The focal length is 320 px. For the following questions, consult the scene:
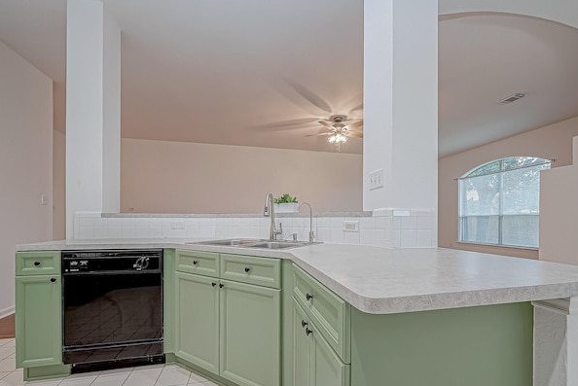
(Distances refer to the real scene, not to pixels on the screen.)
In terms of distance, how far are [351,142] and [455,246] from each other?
3498 mm

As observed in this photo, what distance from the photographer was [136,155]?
6303 millimetres

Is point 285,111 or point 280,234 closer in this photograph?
point 280,234

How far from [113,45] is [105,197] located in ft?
4.32

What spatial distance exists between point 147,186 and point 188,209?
904 millimetres

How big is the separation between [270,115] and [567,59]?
11.9 ft

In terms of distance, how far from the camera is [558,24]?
103 inches

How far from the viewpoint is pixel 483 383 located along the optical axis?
0.90m

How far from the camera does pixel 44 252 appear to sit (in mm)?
2031

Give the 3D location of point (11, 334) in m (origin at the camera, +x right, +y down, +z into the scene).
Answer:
(-2.31, 1.19, 2.66)

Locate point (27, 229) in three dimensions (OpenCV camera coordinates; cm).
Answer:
(-278, 39, 341)

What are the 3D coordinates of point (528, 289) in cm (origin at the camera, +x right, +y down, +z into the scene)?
(60, 24, 78)

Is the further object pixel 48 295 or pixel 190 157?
pixel 190 157

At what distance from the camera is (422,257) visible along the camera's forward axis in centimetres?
132

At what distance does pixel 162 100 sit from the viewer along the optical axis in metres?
4.41

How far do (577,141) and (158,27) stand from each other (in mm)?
4117

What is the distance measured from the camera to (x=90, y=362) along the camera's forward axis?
6.76 ft

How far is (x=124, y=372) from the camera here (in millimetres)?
2122

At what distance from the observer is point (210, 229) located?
107 inches

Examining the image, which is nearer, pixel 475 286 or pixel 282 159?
pixel 475 286

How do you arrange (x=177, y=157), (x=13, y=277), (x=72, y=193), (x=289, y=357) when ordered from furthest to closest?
(x=177, y=157)
(x=13, y=277)
(x=72, y=193)
(x=289, y=357)

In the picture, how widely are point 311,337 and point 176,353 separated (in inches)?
54.1

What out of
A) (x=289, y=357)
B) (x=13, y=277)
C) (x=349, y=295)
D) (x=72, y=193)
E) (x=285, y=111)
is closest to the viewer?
(x=349, y=295)
